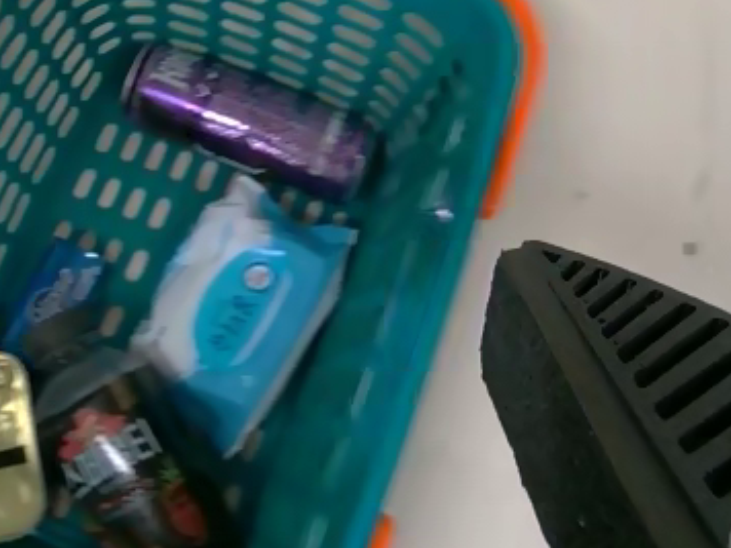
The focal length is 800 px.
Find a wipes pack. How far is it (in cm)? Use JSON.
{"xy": [249, 284], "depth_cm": 47.3}
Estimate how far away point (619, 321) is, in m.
0.095
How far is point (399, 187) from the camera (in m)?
0.437
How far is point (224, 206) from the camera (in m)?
0.486
